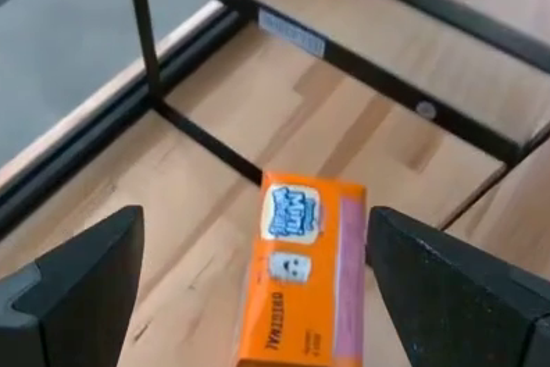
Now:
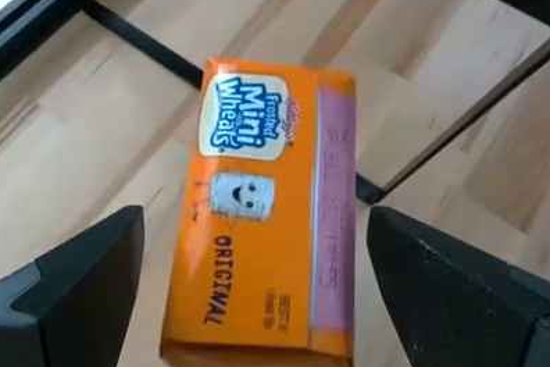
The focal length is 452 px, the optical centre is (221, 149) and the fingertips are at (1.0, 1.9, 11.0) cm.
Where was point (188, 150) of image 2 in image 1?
[238, 228]
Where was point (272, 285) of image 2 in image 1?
[309, 326]
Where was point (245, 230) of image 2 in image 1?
[291, 289]
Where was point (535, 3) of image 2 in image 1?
[488, 144]
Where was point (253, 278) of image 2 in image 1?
[297, 321]
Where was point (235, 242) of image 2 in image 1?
[285, 297]
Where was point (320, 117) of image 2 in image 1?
[341, 216]
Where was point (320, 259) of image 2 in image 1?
[340, 310]
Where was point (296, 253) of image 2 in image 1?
[325, 305]
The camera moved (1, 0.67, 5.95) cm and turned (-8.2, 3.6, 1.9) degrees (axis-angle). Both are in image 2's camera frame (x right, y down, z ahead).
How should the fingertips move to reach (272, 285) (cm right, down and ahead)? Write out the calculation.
Same point in image 1: (309, 326)
Lens distortion: small
Corrected for the turn = (309, 326) rotated by (8.2, -3.6, -1.9) degrees = (281, 251)
Disparity in y = 251 - 285 = -34 px
Pixels from centre = 251 - 149 = 102 px
Depth = (focal length * move down - pixels from centre * move ahead) / disparity = (452 * 0.67 - 102 * 5.95) / (-34) = (302.84 - 606.9) / (-34) = -304.06 / (-34) = 8.9 cm
Right of the camera = (x - centre x) * depth / focal length = (272 - 221) * 8.9 / 452 = 1.0 cm
Down from the camera = (y - centre y) * depth / focal length = (285 - 149) * 8.9 / 452 = 2.7 cm
From the fingertips = (right, down, depth) - fingertips = (1.0, 2.7, 8.9) - (1.0, 1.9, 11.0) = (0.0, 0.8, -2.1) cm
Between the fingers? yes
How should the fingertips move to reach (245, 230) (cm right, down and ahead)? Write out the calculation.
Same point in image 1: (291, 289)
Lens distortion: small
Corrected for the turn = (291, 289) rotated by (8.2, -3.6, -1.9) degrees = (264, 218)
Disparity in x = 264 - 245 = 19 px
Pixels from centre = 264 - 221 = 43 px
Depth = (focal length * move right - pixels from centre * move ahead) / disparity = (452 * 1 - 43 * 5.95) / 19 = (452 - 255.85) / 19 = 196.15 / 19 = 10.3 cm
Right of the camera = (x - centre x) * depth / focal length = (245 - 221) * 10.3 / 452 = 0.5 cm
Down from the camera = (y - centre y) * depth / focal length = (230 - 149) * 10.3 / 452 = 1.8 cm
From the fingertips = (right, down, depth) - fingertips = (0.5, 1.8, 10.3) - (1.0, 1.9, 11.0) = (-0.5, -0.1, -0.7) cm
Between the fingers? yes
